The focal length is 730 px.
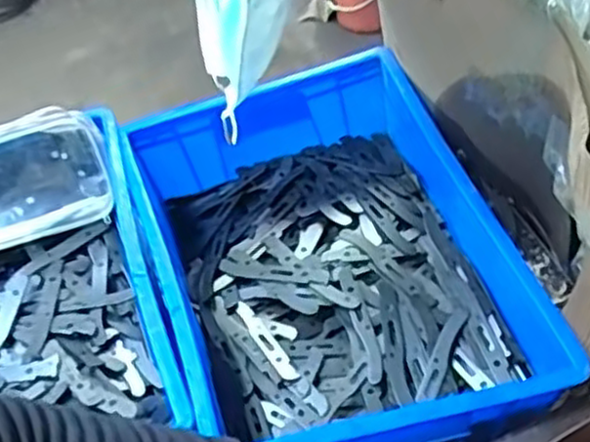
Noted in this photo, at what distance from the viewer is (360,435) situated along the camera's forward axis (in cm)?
52.6

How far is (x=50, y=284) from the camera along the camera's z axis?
0.74 m

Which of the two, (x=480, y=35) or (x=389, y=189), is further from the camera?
(x=389, y=189)

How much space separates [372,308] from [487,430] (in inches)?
5.84

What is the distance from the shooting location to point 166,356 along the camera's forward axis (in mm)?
601

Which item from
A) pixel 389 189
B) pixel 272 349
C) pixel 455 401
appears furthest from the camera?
pixel 389 189

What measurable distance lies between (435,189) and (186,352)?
30.8 cm

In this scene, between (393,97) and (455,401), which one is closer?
(455,401)

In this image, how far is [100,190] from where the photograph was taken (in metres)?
0.78

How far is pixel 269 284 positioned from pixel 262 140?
0.19 meters

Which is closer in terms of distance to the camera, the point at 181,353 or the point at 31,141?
the point at 181,353

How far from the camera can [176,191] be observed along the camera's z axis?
2.738 ft

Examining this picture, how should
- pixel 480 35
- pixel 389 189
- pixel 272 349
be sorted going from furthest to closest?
pixel 389 189 → pixel 272 349 → pixel 480 35

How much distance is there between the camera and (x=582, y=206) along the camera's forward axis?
501mm

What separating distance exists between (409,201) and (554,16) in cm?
28.4

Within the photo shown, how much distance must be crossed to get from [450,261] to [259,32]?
29.4 cm

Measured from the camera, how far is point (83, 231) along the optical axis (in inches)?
30.47

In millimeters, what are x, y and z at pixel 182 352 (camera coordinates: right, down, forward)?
(-92, 108, 598)

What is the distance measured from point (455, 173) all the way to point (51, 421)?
48.2cm

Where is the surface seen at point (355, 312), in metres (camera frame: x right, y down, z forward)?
(0.056, 0.086, 0.671)

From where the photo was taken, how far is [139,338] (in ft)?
2.32

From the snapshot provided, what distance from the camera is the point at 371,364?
0.63 metres

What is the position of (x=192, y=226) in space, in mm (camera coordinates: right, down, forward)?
(-111, 7, 807)
